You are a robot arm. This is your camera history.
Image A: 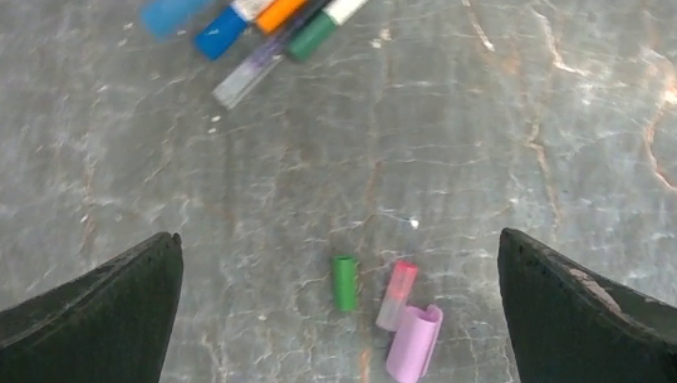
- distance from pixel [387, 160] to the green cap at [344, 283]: 7.5 centimetres.
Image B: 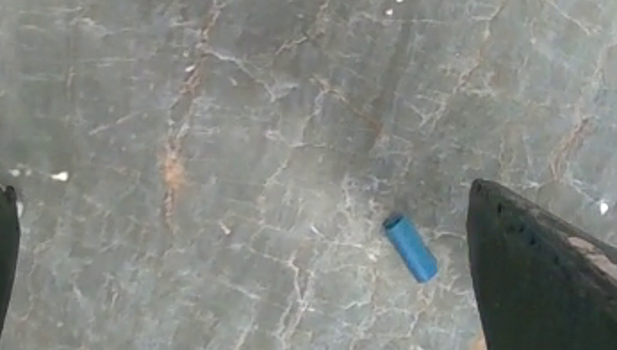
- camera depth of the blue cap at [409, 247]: 36.5 centimetres.
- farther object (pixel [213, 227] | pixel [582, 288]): Pixel [213, 227].
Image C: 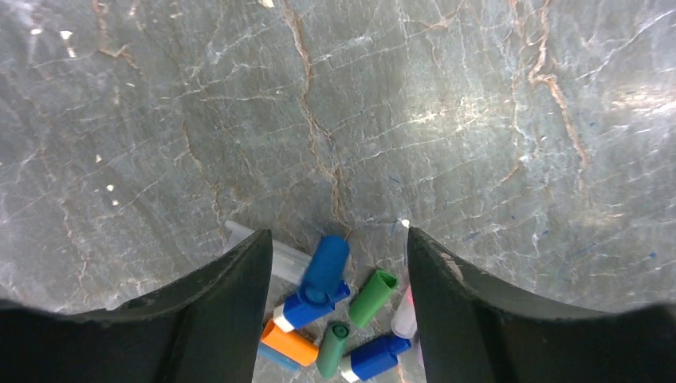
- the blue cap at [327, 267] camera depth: 15.0 centimetres.
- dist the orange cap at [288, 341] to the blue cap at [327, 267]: 5.6 centimetres.
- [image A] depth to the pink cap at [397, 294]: 31.4 centimetres.
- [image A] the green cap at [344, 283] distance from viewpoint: 31.3 centimetres.
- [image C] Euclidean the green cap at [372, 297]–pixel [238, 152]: 9.3 centimetres.
